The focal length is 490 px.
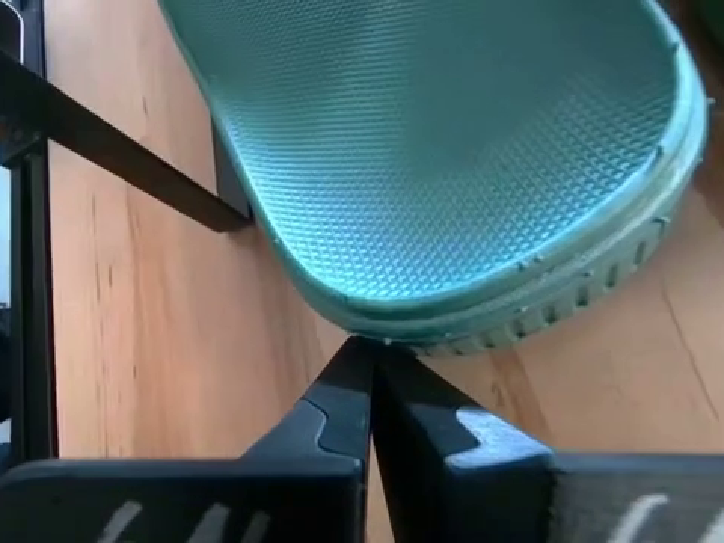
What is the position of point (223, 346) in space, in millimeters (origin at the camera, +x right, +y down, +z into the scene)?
(-38, 20, 132)

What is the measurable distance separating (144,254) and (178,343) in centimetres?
3.4

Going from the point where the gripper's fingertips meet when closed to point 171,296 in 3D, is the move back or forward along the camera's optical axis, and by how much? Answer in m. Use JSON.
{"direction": "forward", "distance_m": 0.033}

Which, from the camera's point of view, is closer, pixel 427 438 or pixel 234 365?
pixel 427 438

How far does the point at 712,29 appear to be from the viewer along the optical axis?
109mm

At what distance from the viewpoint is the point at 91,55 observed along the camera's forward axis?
19.1cm

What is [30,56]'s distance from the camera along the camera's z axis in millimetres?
194

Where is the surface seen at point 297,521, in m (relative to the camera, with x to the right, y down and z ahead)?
(-0.005, 0.018, 0.035)

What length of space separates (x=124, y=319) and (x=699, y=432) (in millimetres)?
146

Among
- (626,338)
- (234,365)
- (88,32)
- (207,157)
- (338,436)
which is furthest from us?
(88,32)

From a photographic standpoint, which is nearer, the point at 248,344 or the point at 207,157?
the point at 248,344

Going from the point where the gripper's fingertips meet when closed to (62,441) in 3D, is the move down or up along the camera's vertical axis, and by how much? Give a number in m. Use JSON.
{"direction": "down", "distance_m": 0.034}

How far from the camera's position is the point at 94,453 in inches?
5.42

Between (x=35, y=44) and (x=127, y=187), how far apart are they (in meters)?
0.098

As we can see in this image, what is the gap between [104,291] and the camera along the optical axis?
153 millimetres

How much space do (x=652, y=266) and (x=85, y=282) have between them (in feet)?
0.528

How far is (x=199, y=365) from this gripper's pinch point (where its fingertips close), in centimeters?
5.3

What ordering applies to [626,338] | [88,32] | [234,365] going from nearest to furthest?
1. [626,338]
2. [234,365]
3. [88,32]

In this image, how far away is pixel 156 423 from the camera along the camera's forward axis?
13.3 centimetres

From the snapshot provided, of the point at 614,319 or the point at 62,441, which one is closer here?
the point at 614,319

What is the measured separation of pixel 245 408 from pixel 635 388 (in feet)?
0.288

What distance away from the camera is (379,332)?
0.313ft

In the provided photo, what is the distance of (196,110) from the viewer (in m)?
0.160

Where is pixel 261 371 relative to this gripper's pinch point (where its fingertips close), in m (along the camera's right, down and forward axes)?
(-0.029, 0.007, 0.016)

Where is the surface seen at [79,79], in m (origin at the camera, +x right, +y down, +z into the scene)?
(-0.115, -0.078, 0.190)

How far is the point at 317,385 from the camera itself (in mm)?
79

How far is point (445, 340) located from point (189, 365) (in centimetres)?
7.8
